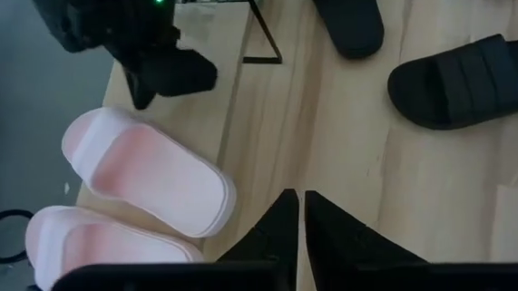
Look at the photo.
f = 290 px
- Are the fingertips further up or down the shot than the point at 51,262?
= up
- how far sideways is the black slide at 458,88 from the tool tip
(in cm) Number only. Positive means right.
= +21.9
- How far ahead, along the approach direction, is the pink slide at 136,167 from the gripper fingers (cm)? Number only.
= 20.7
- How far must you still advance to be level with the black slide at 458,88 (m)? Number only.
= 0.274
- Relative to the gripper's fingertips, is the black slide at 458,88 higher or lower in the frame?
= higher
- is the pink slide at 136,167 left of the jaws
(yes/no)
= yes
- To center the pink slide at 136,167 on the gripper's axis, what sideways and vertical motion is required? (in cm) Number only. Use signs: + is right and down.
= (-16.6, +7.0)
